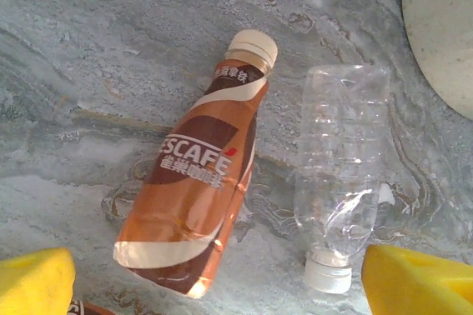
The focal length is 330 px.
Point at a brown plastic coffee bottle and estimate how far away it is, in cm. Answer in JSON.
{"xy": [177, 228], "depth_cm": 16.4}
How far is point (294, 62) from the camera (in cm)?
25.4
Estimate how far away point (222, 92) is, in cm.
19.5
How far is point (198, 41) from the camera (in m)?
0.232
